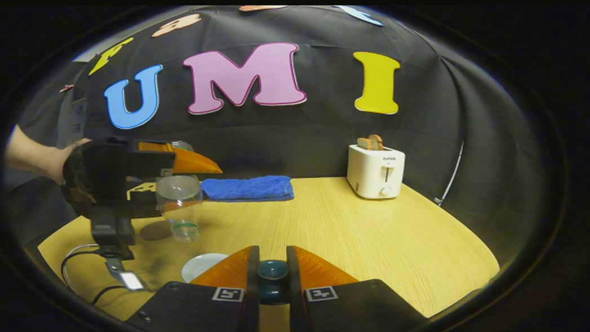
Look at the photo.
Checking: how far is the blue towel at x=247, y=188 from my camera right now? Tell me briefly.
Estimated at 49.6cm.
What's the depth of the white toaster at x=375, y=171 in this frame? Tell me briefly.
About 41.5cm.
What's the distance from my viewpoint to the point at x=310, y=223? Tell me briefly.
Depth: 34.2cm.
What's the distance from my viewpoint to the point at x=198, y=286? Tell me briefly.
That's 5.1cm.
